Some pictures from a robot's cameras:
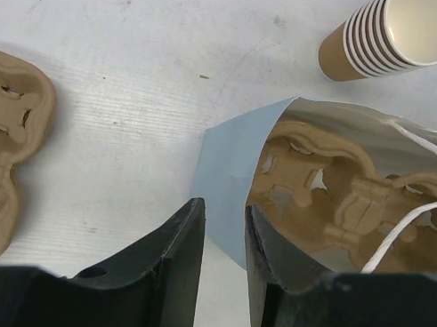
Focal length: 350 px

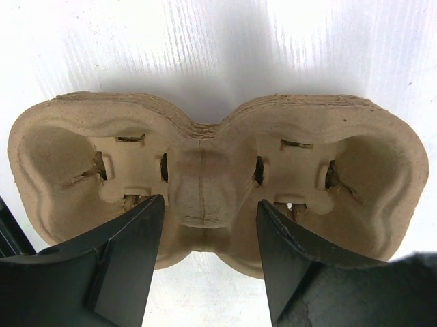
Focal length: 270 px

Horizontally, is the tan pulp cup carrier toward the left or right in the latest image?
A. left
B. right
B. right

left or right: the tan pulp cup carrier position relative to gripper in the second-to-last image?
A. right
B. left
B. left

